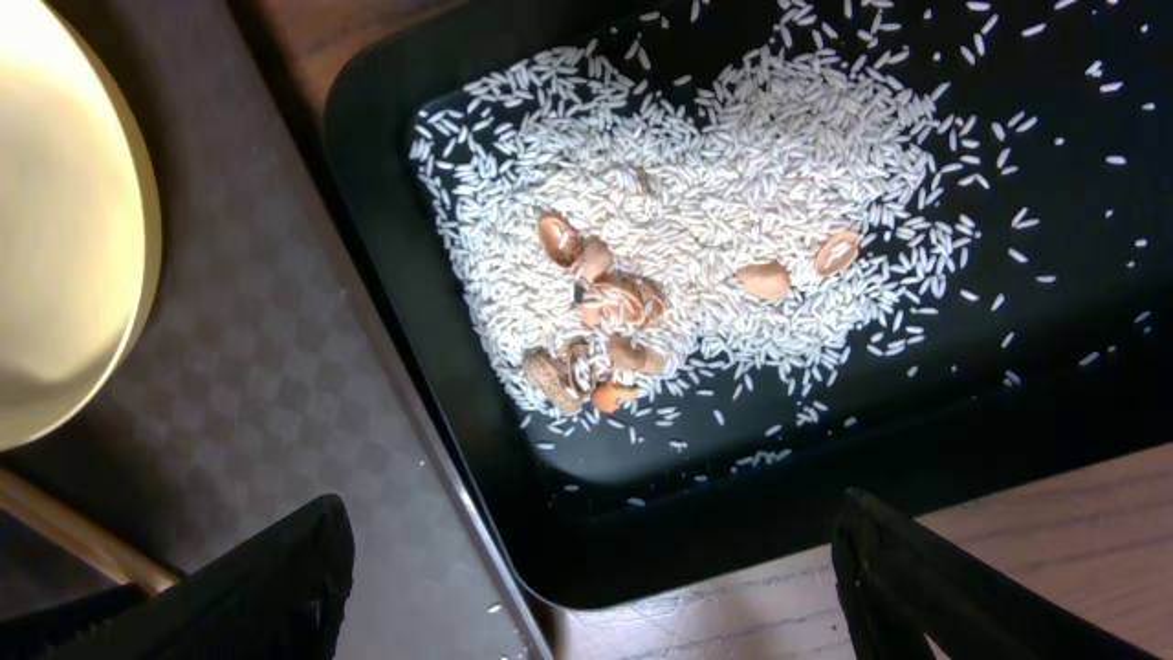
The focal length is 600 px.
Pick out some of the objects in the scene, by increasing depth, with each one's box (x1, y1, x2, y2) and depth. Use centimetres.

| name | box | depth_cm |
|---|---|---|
| brown nut | [816, 231, 861, 277] | 20.3 |
| brown nut | [576, 236, 614, 282] | 20.5 |
| brown nut | [537, 214, 583, 268] | 20.6 |
| brown nut | [737, 262, 792, 301] | 20.6 |
| brown nut | [596, 275, 645, 323] | 20.7 |
| brown nut | [638, 279, 665, 326] | 20.8 |
| black tray | [324, 0, 1173, 609] | 21.0 |
| brown nut | [577, 301, 605, 328] | 21.0 |
| brown nut | [607, 336, 665, 376] | 21.3 |
| brown nut | [559, 339, 596, 398] | 21.4 |
| brown nut | [522, 348, 581, 414] | 21.8 |
| brown nut | [592, 381, 638, 414] | 21.9 |
| gray checkered placemat | [4, 0, 522, 658] | 22.9 |
| wooden stick | [0, 469, 180, 596] | 24.5 |

